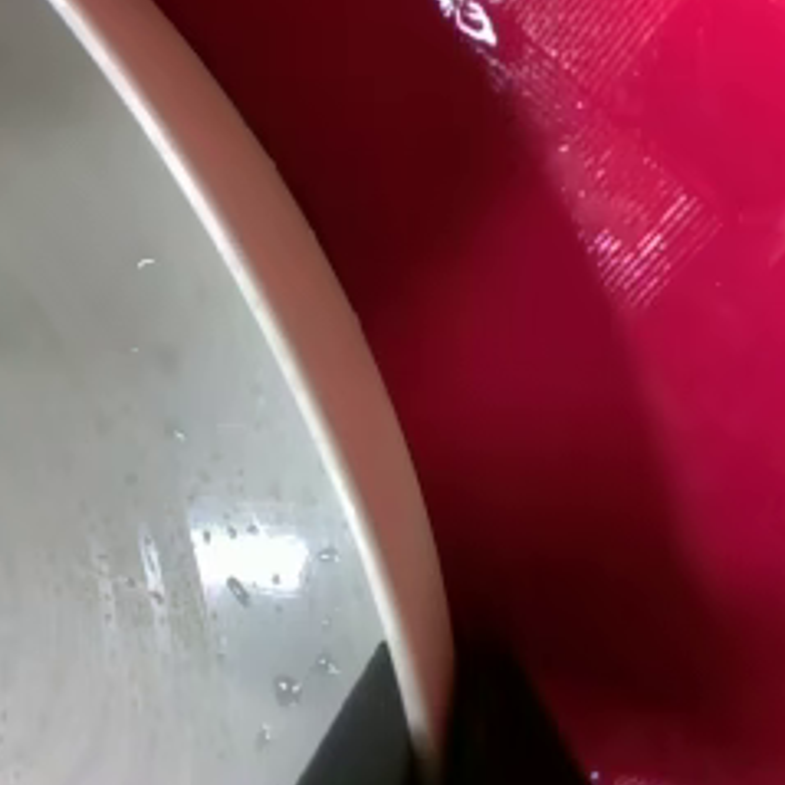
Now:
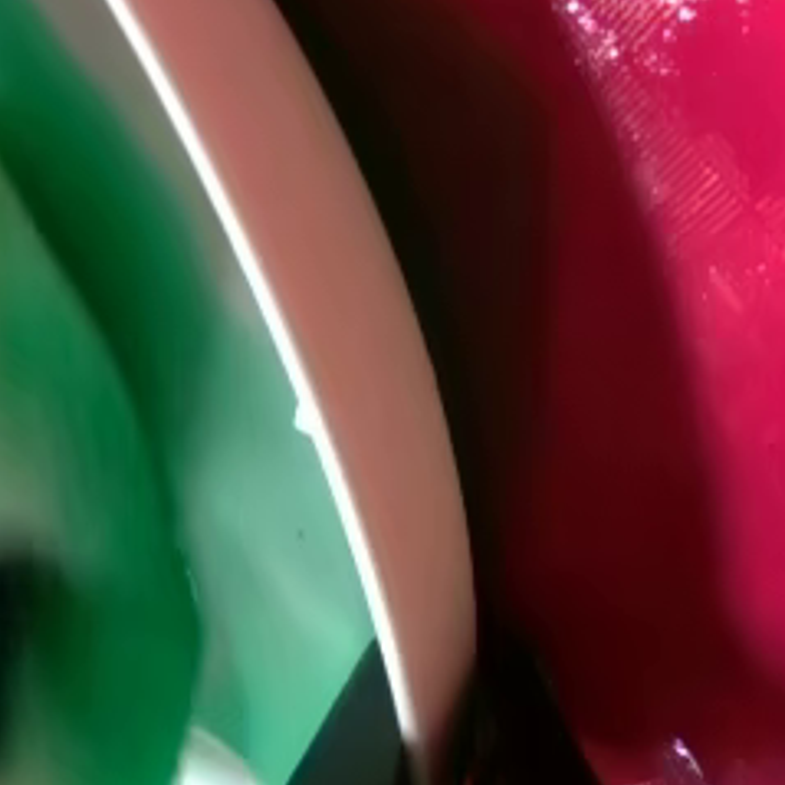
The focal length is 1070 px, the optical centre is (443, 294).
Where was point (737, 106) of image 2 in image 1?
[709, 129]
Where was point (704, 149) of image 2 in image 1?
[682, 173]
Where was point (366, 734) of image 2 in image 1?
on the gripper
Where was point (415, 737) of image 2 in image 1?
on the gripper
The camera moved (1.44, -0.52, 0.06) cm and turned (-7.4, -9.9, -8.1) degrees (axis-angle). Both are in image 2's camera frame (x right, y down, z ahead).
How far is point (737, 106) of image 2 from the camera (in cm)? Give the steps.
In image 1: (709, 129)
Lens distortion: small
Without the rotation = (709, 129) rotated by (7.4, 9.9, 8.1) degrees = (960, 26)
Shift in x = 960 - 737 = 223 px
Pixels from centre = 960 - 443 = 517 px
Depth = (focal length * move right - pixels from centre * move ahead) / shift = (1070 * 1.44 - 517 * 0.06) / 223 = (1540.8 - 31.02) / 223 = 1509.78 / 223 = 6.8 cm
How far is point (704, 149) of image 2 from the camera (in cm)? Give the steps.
In image 1: (682, 173)
Lens distortion: small
Without the rotation = (682, 173) rotated by (7.4, 9.9, 8.1) degrees = (920, 71)
Shift in x = 920 - 704 = 216 px
Pixels from centre = 920 - 443 = 477 px
Depth = (focal length * move right - pixels from centre * move ahead) / shift = (1070 * 1.44 - 477 * 0.06) / 216 = (1540.8 - 28.62) / 216 = 1512.18 / 216 = 7.0 cm
